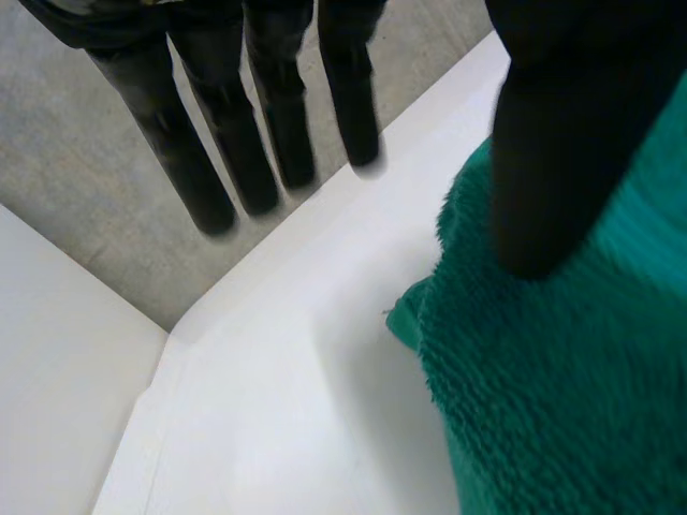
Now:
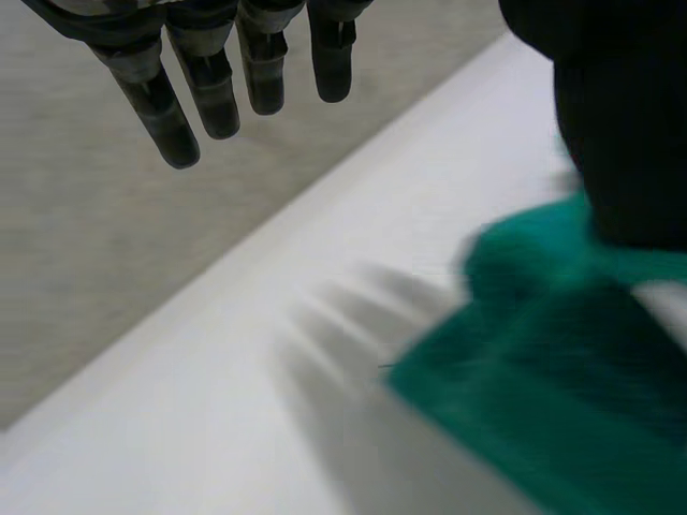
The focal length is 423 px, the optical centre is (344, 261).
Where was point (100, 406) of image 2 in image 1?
[329, 233]
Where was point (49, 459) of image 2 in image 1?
[297, 274]
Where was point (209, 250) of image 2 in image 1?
[388, 106]
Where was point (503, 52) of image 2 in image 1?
out of view
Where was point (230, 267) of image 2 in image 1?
[422, 113]
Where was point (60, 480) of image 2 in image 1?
[327, 278]
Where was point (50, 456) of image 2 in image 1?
[297, 272]
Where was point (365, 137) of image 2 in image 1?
out of view
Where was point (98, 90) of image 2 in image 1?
out of view
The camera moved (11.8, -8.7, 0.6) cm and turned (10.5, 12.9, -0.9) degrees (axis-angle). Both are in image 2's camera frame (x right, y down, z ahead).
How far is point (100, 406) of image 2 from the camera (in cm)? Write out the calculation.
In image 1: (329, 233)
Lens distortion: small
Corrected for the turn = (329, 233) rotated by (-10.5, -12.9, 0.9) degrees = (230, 310)
Shift in x = 230 − 100 = 130 px
Pixels from centre = 230 − 344 = -114 px
Depth = (focal length × move right − pixels from centre × move ahead) ÷ shift = (423 × 11.8 − (-114) × 0.6) ÷ 130 = (4991.4 − (-68.4)) ÷ 130 = 5059.8 ÷ 130 = 38.9 cm
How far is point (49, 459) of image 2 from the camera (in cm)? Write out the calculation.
In image 1: (297, 274)
Lens distortion: small
Corrected for the turn = (297, 274) rotated by (-10.5, -12.9, 0.9) degrees = (193, 355)
Shift in x = 193 − 49 = 144 px
Pixels from centre = 193 − 344 = -151 px
Depth = (focal length × move right − pixels from centre × move ahead) ÷ shift = (423 × 11.8 − (-151) × 0.6) ÷ 144 = (4991.4 − (-90.6)) ÷ 144 = 5082 ÷ 144 = 35.3 cm
